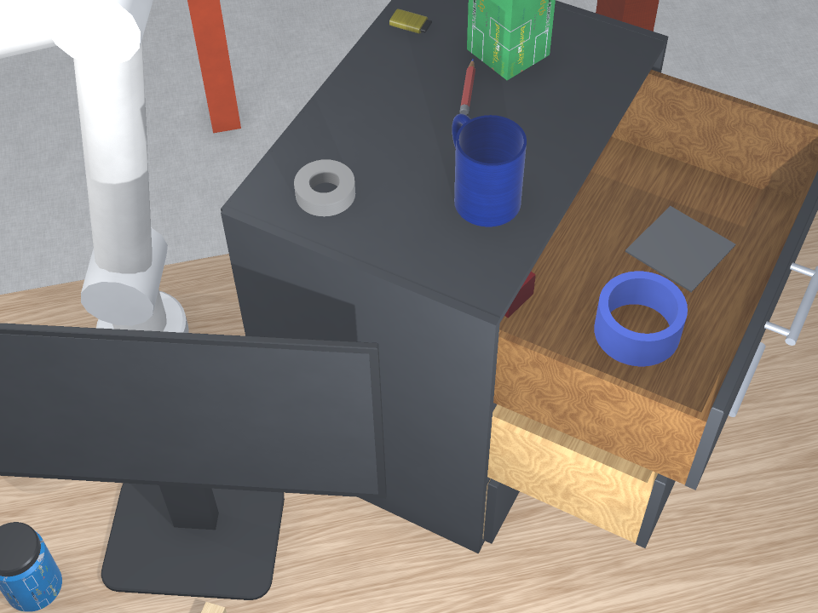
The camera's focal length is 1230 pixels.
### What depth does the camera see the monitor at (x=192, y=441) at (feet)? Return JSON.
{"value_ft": 4.6}

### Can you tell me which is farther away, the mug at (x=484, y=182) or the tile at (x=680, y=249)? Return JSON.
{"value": "tile"}

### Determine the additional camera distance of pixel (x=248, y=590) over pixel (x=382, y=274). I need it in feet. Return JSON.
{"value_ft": 1.1}

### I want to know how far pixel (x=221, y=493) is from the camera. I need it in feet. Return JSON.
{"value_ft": 5.4}

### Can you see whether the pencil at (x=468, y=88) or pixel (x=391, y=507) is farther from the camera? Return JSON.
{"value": "pixel (x=391, y=507)"}

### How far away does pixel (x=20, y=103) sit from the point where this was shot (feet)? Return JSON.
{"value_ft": 11.0}

